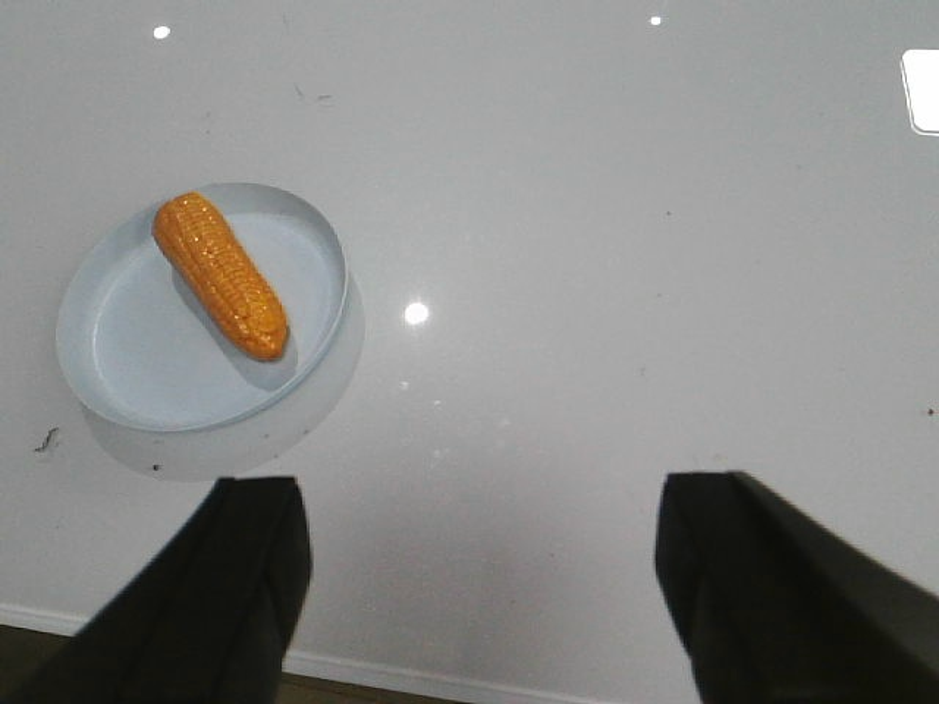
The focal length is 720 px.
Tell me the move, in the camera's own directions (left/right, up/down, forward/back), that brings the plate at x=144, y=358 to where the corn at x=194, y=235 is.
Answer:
3.5 cm to the right; 7.6 cm up; 0.9 cm back
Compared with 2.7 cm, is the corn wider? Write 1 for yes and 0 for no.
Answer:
1
